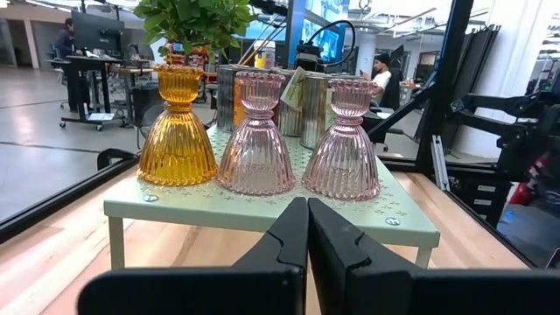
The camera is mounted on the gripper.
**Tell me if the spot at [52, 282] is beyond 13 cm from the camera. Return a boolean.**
true

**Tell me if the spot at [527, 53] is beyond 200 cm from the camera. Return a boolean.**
true

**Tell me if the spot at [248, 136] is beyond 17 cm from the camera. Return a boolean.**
true

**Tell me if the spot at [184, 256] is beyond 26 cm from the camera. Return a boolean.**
true

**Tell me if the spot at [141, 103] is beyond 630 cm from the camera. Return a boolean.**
false

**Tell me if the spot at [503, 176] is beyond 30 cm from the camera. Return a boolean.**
true

